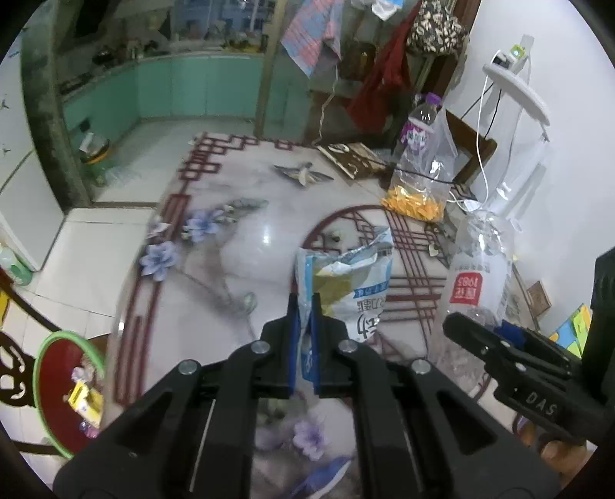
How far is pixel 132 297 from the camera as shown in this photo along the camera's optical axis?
250mm

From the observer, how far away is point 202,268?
0.307 meters

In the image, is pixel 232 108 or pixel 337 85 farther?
pixel 232 108

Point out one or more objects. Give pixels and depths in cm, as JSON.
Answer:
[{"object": "torn blue-and-white snack wrapper", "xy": [354, 284], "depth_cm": 14.7}, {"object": "dark flat packet", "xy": [354, 161], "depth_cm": 52.2}, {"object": "purple-capped bottle", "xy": [421, 123], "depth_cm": 39.6}, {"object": "patterned round table", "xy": [231, 246], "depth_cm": 34.2}]

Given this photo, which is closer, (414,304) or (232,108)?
(414,304)

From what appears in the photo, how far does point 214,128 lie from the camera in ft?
6.596

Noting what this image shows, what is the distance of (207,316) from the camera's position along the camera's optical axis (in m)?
0.267

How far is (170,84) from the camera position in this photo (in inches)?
68.28

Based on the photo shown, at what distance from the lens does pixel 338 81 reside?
830 millimetres

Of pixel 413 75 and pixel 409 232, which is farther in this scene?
pixel 413 75

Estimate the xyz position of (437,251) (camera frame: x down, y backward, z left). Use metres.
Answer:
(0.024, -0.440, -0.275)

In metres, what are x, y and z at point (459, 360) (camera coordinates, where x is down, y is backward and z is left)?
(0.085, -0.125, -0.108)

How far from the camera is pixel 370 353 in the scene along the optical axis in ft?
0.242

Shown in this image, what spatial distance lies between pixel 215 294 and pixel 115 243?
1248 mm

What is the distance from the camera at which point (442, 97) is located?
801 millimetres

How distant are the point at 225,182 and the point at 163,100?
2.423 metres

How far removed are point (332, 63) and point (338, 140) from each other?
0.387 m

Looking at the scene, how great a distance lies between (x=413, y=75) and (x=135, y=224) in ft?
5.587
